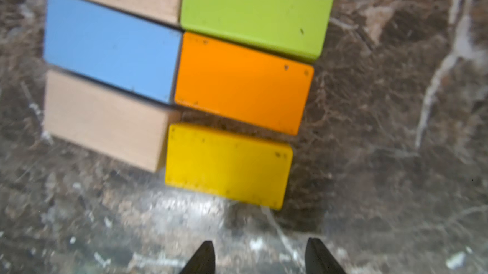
Along its own axes, the gripper should go toward the yellow block at <235, 167> by 1 cm left and 4 cm up.
Relative to where the gripper currently aims, the orange block at <237, 82> lies 1 cm left and 7 cm up.
Measured along the approach axis, the fingertips are short of the orange block at <237, 82> by 2 cm.
